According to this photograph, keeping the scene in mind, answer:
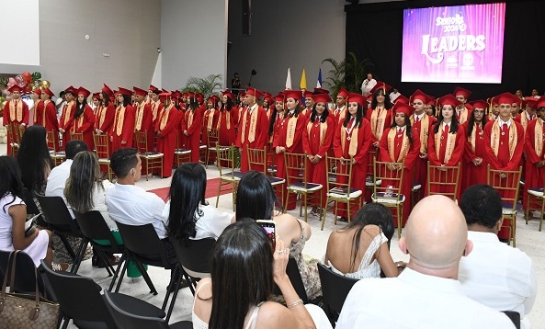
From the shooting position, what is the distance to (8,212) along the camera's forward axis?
322 centimetres

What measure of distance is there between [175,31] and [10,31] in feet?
16.9

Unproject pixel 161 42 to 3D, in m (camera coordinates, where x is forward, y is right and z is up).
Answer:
(17.85, -3.81, 4.17)

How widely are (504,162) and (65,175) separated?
4963 millimetres

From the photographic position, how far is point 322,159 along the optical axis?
684 cm

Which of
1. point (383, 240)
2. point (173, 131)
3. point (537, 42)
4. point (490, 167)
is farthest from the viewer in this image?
point (537, 42)

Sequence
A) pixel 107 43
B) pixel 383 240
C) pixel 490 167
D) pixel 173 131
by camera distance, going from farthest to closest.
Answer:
pixel 107 43, pixel 173 131, pixel 490 167, pixel 383 240

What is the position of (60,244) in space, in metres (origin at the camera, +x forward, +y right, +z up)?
(4.41, -1.80, -0.68)

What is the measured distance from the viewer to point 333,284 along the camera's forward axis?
2.53 meters

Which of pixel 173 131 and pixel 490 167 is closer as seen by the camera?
pixel 490 167

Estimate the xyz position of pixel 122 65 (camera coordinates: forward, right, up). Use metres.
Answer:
(16.74, -4.80, 3.17)

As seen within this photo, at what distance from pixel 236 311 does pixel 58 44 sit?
50.1 feet

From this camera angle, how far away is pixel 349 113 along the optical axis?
265 inches

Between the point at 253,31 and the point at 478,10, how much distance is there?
8.92 meters

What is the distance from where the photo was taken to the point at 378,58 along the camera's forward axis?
54.2 feet

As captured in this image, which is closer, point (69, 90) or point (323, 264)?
point (323, 264)

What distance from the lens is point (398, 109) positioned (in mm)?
6486

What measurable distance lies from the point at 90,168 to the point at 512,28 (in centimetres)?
1337

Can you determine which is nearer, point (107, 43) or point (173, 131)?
point (173, 131)

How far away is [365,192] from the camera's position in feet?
22.6

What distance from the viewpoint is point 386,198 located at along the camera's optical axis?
5.74 metres

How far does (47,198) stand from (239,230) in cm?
274

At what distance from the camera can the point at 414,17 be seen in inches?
612
